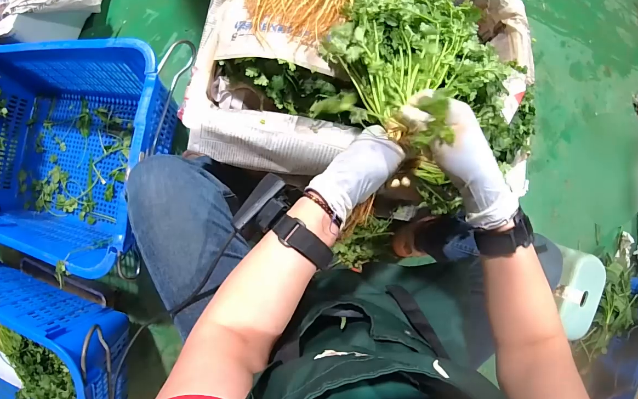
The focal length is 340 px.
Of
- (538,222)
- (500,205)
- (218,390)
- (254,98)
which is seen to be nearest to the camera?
(218,390)

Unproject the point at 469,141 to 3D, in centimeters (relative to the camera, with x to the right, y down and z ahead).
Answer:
(13.6, -5.3, 28.1)

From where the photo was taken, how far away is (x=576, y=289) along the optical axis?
696 mm

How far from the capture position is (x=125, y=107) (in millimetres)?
759

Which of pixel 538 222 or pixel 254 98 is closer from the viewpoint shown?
pixel 254 98

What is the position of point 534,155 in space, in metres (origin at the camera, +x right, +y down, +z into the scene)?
(0.653, -0.140, 0.870)

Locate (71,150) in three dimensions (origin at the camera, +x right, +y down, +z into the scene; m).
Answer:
(-0.689, -0.145, 0.751)

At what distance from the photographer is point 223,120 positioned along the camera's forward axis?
0.481 metres

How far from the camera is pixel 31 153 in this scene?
0.724m

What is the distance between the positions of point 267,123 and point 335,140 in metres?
0.102

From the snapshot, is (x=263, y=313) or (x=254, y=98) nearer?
(x=263, y=313)

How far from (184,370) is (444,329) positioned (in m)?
0.358

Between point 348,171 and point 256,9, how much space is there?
0.311 metres

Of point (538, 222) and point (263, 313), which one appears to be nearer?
point (263, 313)

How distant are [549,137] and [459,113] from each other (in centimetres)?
85.4

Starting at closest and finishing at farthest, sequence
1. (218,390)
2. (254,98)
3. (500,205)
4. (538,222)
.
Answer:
1. (218,390)
2. (500,205)
3. (254,98)
4. (538,222)

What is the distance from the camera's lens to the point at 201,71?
1.555ft

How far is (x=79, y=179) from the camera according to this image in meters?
0.754

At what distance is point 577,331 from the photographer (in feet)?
2.323

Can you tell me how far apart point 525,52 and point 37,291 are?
116.4cm

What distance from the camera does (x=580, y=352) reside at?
814 millimetres

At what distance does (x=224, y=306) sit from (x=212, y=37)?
1.333ft

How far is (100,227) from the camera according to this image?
0.739m
